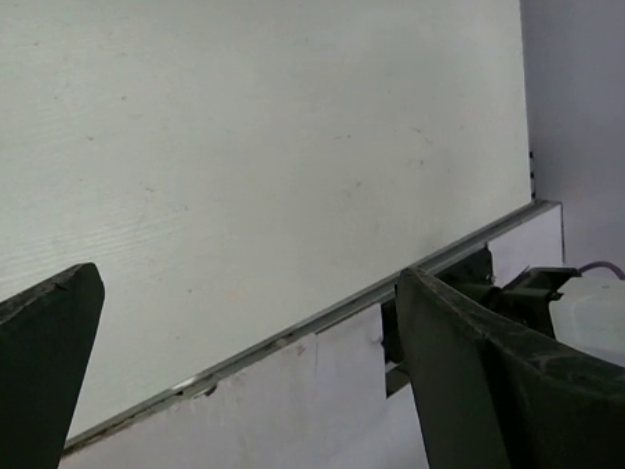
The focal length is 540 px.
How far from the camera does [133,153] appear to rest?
1.237ft

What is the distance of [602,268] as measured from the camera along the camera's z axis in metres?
0.80

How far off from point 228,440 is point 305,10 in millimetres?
378

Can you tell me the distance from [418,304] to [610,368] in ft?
0.17

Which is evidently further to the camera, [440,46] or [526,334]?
[440,46]

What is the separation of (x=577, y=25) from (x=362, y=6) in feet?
1.15

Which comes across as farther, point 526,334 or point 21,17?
point 21,17

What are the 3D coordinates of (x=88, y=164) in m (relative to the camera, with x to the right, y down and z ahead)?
(-0.153, -0.048, 0.357)

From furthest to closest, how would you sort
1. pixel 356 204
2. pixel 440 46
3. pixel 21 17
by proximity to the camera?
pixel 440 46 > pixel 356 204 > pixel 21 17

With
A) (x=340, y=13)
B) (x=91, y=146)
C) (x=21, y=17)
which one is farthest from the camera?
(x=340, y=13)

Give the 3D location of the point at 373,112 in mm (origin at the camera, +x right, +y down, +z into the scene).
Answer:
(59, -121, 538)

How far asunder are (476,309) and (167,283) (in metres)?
0.33

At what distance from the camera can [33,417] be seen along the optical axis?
0.11 m

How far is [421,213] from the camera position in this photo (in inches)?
23.94

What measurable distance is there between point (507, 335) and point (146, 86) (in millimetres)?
343

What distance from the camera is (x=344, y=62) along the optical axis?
19.89 inches

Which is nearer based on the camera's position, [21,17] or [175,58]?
[21,17]

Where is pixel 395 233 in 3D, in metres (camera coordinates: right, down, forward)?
(0.086, -0.001, 0.582)

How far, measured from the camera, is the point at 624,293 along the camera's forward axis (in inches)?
19.09

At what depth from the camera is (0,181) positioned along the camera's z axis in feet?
1.05

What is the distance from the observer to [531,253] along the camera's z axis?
77.6 cm

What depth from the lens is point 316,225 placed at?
50.5 cm

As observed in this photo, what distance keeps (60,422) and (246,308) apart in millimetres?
342
